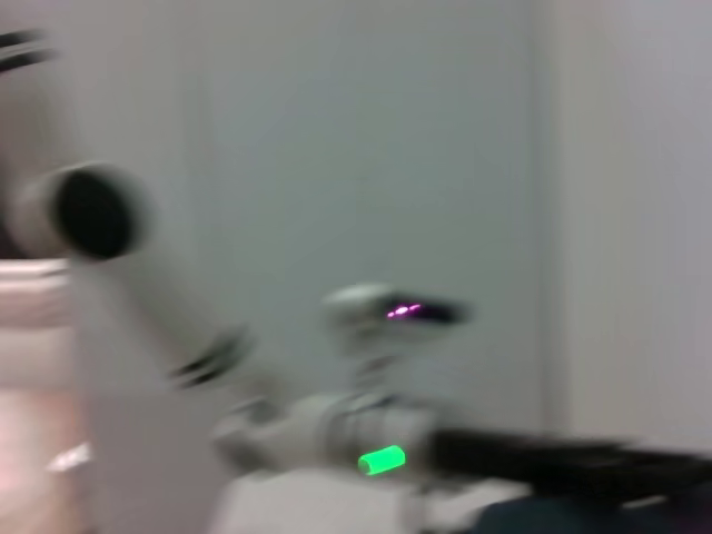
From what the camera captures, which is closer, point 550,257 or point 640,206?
point 640,206

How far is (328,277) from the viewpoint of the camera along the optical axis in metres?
1.42

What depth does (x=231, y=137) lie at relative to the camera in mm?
1394

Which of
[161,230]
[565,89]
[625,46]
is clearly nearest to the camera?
[625,46]

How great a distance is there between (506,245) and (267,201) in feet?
1.64

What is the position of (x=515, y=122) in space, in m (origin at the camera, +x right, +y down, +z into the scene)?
(0.294, -0.284, 1.307)

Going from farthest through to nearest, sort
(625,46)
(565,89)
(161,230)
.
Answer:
(161,230) → (565,89) → (625,46)

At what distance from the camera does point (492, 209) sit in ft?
4.40

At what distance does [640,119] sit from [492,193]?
0.38m

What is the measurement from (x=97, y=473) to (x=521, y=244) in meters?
1.09

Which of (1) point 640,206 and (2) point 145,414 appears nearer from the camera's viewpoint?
(1) point 640,206

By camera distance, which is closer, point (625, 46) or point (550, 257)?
point (625, 46)

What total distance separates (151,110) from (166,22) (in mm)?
177

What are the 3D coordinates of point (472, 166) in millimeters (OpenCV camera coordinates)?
(215, -205, 1331)

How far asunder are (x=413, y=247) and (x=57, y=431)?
1866 mm

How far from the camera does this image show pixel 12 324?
9.727 feet

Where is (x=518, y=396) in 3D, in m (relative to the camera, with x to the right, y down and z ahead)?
(0.323, 0.264, 1.405)

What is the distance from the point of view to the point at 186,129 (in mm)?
1405

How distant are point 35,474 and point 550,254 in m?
1.89

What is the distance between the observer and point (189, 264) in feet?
4.77

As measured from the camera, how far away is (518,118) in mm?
1306

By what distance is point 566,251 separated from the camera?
1.31 metres

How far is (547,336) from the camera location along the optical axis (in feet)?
4.46
